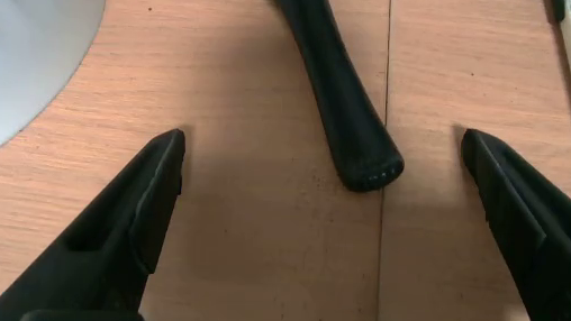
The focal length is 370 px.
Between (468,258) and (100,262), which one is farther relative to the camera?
(468,258)

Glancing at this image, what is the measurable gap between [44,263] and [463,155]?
133 mm

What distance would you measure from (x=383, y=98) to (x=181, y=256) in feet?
0.33

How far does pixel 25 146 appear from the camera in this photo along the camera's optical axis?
0.15 metres

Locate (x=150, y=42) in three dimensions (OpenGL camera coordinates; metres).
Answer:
(-0.061, 0.054, -0.166)

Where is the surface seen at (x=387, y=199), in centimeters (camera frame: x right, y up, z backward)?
(3.7, -1.4, -13.5)

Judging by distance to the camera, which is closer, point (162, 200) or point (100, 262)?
point (100, 262)

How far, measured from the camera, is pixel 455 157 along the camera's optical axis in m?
0.14

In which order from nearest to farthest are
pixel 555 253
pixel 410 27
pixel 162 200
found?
pixel 555 253, pixel 162 200, pixel 410 27

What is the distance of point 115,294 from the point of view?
0.268 ft

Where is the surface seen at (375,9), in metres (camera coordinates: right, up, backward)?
(0.041, 0.068, -0.162)

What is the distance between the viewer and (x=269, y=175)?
14.2cm

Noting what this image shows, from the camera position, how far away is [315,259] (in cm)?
13.0

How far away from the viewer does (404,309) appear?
12.2 cm

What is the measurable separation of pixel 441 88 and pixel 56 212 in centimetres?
15.8

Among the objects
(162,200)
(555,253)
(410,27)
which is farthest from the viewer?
(410,27)

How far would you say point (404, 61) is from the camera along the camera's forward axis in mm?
154

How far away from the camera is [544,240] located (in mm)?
83

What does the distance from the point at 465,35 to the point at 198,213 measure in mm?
133

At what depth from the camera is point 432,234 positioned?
129mm

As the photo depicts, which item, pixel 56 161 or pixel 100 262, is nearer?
pixel 100 262

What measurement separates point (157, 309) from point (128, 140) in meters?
0.07

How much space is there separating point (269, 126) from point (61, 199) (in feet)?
0.28
